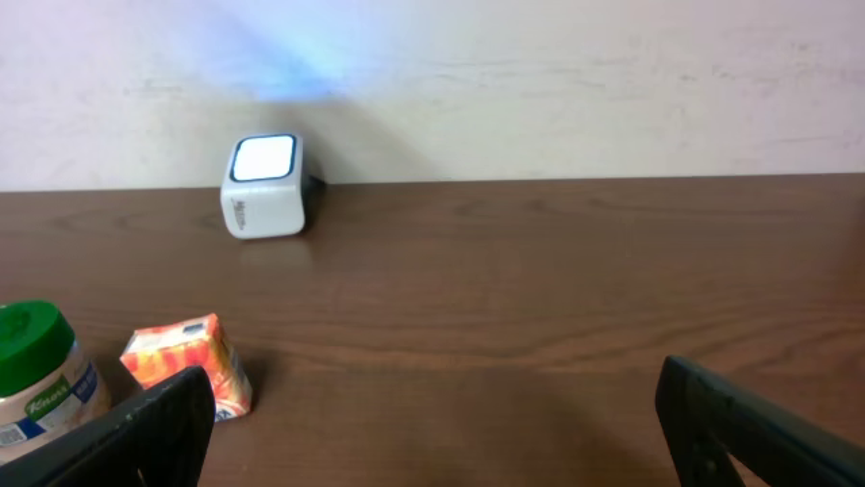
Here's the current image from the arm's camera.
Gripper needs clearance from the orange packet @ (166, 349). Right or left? right
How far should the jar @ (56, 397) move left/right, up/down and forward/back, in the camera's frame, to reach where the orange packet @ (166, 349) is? 72 mm to the right; 31 mm up; 8 mm back
